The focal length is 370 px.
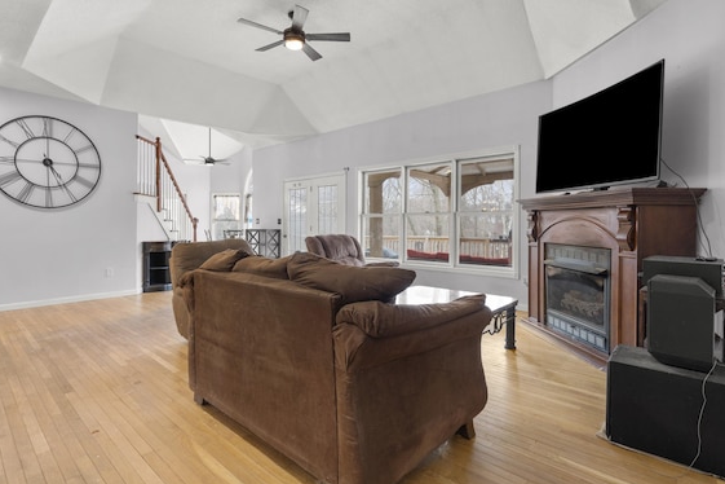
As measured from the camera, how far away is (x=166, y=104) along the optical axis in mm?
5346

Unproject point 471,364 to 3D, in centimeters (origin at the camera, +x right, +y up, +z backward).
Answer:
(53, -60, -186)

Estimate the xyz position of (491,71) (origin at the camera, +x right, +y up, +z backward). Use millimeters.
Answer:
(1572, 2078, -4584)

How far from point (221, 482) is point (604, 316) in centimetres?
292

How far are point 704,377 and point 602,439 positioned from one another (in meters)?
0.56

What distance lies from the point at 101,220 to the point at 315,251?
332 cm

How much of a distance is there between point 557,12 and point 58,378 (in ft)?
17.0

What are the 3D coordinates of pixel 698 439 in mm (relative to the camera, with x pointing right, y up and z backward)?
(1496, -878, -1745)

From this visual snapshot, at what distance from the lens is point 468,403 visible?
1.85m

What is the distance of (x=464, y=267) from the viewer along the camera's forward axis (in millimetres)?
5234

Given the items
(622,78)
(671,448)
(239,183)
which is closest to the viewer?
(671,448)

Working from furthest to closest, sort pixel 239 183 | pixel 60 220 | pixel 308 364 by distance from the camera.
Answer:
pixel 239 183
pixel 60 220
pixel 308 364

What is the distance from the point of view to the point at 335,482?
4.63ft

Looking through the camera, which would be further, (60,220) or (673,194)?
(60,220)

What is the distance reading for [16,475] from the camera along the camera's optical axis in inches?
62.5

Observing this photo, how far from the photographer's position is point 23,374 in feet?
8.69

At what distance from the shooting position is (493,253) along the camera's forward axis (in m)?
5.05

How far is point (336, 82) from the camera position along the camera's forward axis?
5718 mm

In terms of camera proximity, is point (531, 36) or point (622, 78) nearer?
point (622, 78)

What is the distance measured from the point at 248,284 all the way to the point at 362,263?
11.4 feet

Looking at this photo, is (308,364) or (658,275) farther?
(658,275)

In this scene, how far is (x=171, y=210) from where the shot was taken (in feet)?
22.3

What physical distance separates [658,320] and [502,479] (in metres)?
1.06
